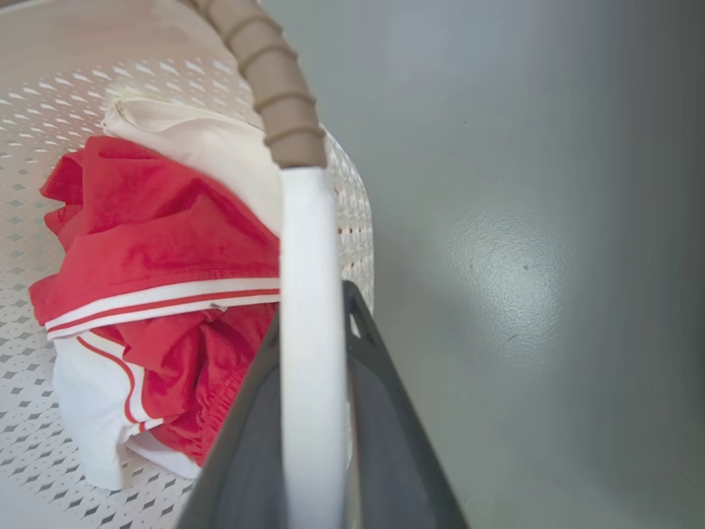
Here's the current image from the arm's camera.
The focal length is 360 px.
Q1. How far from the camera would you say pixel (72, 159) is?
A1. roughly 20.0 cm

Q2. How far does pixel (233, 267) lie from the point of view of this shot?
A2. roughly 15.3 cm

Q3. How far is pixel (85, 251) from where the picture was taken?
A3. roughly 14.7 cm

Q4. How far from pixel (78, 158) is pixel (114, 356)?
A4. roughly 13.2 cm

